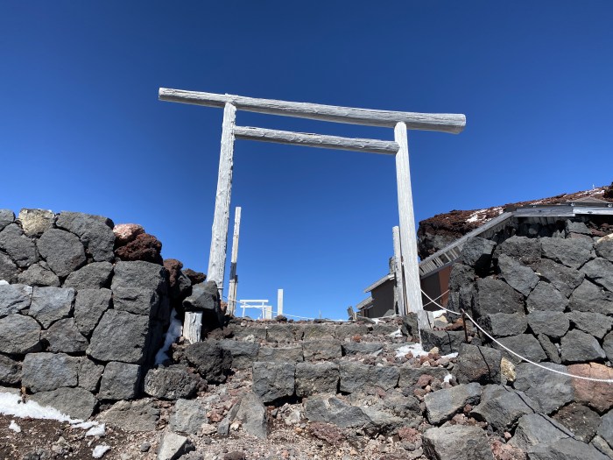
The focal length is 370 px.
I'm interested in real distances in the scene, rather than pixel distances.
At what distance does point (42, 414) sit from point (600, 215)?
8.14 meters

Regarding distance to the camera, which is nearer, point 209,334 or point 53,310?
point 53,310

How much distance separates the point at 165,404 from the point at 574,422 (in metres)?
4.74

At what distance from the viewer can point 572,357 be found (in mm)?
4668

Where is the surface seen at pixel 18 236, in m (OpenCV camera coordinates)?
(-3.73, 0.08, 4.81)

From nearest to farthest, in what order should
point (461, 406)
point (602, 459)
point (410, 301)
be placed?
point (602, 459) < point (461, 406) < point (410, 301)

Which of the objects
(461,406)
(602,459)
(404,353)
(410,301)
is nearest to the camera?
(602,459)

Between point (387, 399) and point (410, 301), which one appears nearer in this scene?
point (387, 399)

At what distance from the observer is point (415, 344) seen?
19.4ft

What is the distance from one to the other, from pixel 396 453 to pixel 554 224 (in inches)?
189

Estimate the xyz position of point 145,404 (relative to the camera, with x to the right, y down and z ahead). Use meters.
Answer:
(-1.85, 2.01, 4.27)

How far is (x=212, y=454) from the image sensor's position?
363 centimetres

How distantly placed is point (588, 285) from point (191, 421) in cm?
541

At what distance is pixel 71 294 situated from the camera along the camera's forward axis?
15.0ft

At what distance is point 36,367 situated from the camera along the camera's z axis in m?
4.21

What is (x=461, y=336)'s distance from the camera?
5301 millimetres

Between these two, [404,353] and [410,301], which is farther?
[410,301]

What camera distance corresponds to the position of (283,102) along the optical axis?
27.9 feet

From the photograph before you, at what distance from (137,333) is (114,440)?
113 cm

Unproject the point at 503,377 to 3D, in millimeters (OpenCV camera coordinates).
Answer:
(2434, 1814, 4566)

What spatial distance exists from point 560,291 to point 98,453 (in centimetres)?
586

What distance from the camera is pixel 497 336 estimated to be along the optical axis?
484 cm

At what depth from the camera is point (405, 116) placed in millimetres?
8625
